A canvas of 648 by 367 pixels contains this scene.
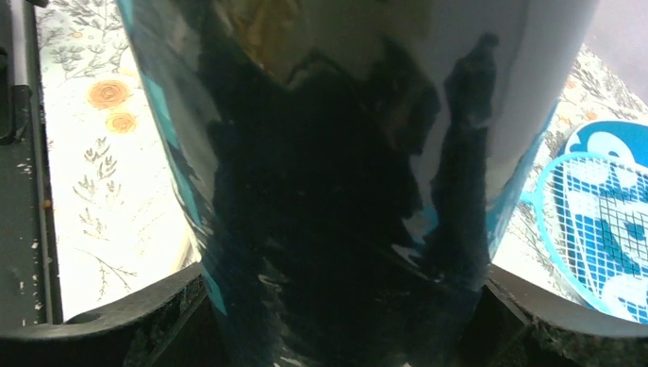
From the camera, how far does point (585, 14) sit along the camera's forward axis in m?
0.049

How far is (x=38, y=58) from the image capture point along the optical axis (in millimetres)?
424

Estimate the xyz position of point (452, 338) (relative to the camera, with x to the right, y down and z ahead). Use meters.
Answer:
(0.029, 0.034, 0.088)

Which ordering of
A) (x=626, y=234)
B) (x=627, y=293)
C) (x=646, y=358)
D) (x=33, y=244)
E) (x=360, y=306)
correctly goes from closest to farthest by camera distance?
(x=646, y=358)
(x=360, y=306)
(x=33, y=244)
(x=627, y=293)
(x=626, y=234)

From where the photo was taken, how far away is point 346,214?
0.056 meters

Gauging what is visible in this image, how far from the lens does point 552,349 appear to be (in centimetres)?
6.4

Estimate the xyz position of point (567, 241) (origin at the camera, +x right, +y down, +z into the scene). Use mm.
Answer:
(232, 56, 374)

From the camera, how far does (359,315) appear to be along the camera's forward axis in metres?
0.069

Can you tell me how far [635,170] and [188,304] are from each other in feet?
1.674

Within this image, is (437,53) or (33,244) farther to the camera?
(33,244)

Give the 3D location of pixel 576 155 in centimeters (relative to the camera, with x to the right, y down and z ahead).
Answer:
(27.5, -3.1, 42.8)

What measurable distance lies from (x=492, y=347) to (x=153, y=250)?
0.960 feet

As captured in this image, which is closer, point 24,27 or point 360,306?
point 360,306

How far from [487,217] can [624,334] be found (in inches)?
0.96

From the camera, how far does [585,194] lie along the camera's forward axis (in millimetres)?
404

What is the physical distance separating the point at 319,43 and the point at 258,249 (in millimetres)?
33

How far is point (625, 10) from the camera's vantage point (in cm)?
54.8

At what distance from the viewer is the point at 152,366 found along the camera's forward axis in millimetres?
77

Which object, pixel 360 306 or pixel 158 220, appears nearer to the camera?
pixel 360 306

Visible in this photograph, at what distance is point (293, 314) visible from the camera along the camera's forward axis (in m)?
0.071

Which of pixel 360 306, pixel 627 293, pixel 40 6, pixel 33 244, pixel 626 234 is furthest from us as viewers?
pixel 40 6

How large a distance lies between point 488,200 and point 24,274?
0.347 meters

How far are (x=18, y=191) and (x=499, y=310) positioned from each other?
1.244 feet
